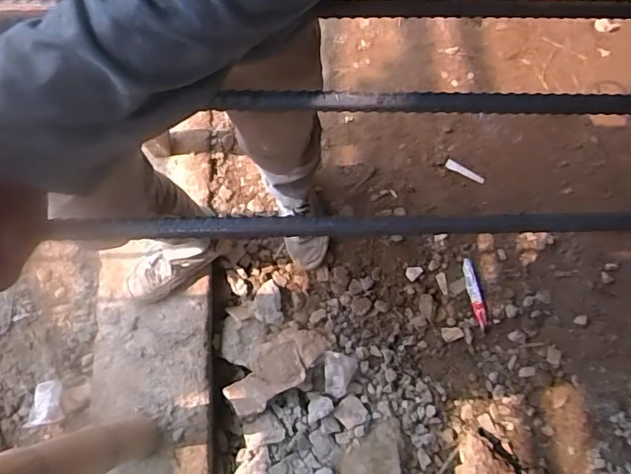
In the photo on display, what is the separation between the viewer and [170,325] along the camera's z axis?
1151 millimetres

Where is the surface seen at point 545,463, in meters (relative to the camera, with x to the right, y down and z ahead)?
(0.492, 0.485, 1.102)

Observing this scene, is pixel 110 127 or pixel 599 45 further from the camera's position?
pixel 599 45

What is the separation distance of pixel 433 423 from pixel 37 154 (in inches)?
41.99

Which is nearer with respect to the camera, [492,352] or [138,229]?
[138,229]

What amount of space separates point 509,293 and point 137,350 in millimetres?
835

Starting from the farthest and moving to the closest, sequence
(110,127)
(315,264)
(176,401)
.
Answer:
(315,264), (176,401), (110,127)

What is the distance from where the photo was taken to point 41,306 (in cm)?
118.4

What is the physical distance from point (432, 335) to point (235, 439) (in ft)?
1.618

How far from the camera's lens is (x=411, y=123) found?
1.318 metres

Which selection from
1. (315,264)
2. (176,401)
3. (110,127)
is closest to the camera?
(110,127)

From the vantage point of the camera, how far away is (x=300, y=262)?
1.198 metres

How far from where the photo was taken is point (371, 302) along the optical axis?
3.953ft

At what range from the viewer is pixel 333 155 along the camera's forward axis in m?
1.279

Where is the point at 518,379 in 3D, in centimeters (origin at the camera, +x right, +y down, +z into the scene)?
(44.8, 31.4, 113.4)

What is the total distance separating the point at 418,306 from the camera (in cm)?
120.2

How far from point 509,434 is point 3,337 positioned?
3.734 ft

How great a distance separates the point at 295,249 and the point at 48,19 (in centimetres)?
94.3

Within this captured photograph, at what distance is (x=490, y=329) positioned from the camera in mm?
1162

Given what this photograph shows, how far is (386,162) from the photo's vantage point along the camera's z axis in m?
1.297

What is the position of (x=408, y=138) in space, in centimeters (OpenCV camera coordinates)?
(23.4, -24.8, 131.2)

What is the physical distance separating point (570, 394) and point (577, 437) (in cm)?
9.6

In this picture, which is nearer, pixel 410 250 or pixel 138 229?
pixel 138 229
